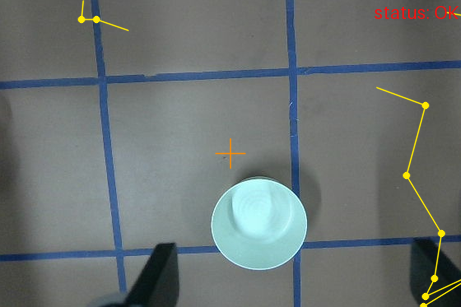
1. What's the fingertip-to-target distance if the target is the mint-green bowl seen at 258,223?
0.374 m.
